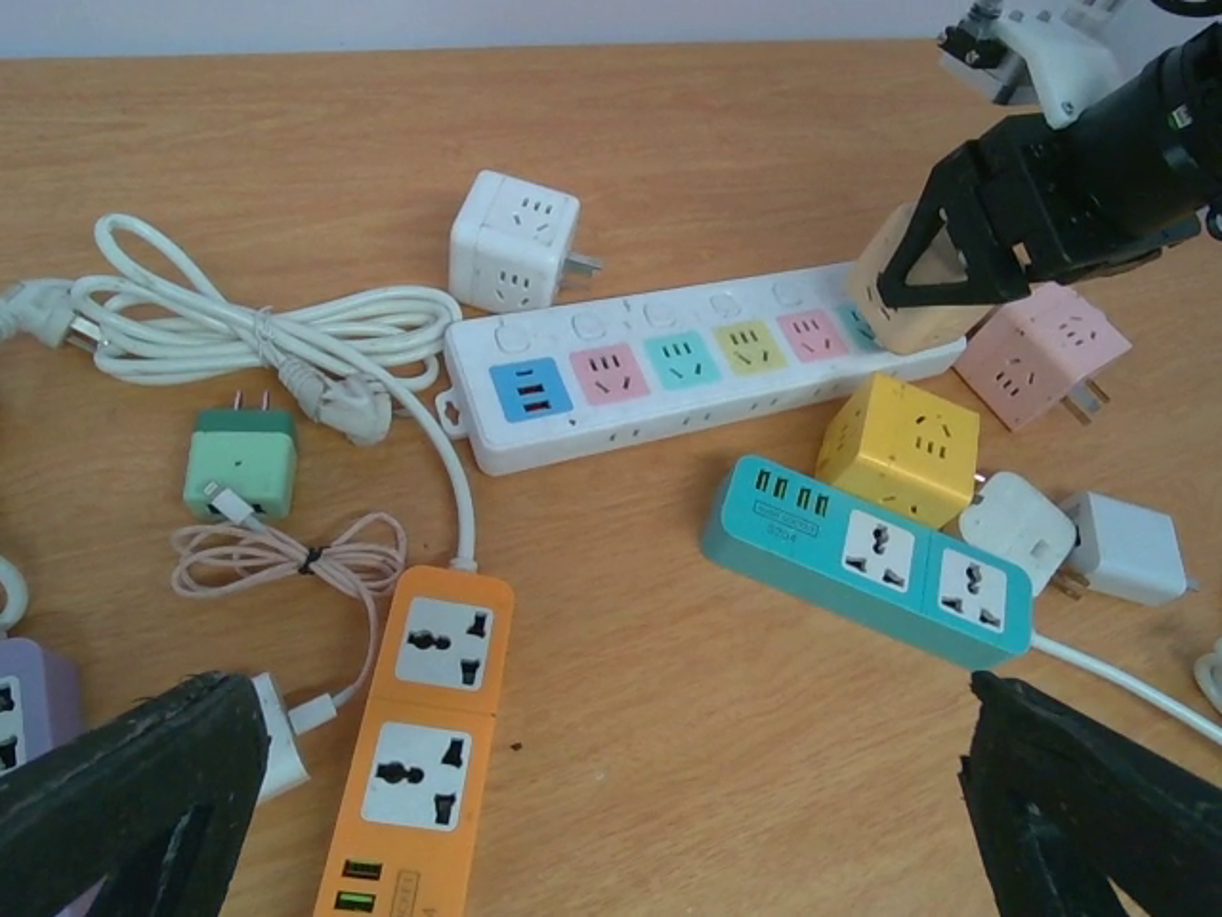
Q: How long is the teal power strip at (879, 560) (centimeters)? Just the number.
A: 16.3
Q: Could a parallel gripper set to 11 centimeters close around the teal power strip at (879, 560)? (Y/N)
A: Y
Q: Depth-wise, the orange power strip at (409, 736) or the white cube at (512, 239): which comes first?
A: orange power strip
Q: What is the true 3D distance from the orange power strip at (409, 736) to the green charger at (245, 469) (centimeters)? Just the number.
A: 13.6
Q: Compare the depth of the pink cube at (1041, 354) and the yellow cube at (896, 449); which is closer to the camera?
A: yellow cube
